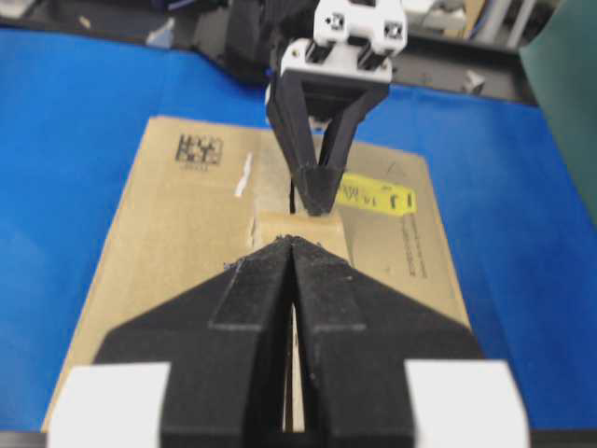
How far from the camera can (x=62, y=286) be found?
17.47 inches

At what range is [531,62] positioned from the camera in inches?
32.52

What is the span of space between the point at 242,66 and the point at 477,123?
0.935ft

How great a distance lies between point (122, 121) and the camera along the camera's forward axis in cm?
60.8

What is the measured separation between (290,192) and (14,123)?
1.086 feet

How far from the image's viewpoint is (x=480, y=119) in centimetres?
72.7

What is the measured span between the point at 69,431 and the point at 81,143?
55.0 cm

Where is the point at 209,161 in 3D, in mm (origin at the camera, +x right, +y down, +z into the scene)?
(-57, -46, 403)

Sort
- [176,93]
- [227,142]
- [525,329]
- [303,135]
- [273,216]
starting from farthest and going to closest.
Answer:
[176,93] → [525,329] → [227,142] → [273,216] → [303,135]

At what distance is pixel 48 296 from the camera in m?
0.43

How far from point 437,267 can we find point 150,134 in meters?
0.21

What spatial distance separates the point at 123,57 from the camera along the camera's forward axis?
0.70 metres

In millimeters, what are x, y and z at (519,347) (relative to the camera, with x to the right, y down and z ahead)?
(177, 91, 477)

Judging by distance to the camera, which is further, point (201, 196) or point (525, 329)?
point (525, 329)

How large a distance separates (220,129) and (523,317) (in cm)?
29.1

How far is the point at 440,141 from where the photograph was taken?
0.68m

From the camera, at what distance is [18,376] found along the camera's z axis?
0.39 metres

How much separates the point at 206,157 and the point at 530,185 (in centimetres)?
39.2

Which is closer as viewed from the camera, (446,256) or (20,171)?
(446,256)

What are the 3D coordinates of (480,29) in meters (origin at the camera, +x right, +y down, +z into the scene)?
(0.811, -0.882, 2.639)

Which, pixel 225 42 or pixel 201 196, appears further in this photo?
pixel 225 42

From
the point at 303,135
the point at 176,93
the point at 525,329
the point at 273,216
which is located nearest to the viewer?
the point at 303,135

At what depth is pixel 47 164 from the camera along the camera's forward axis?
1.773ft
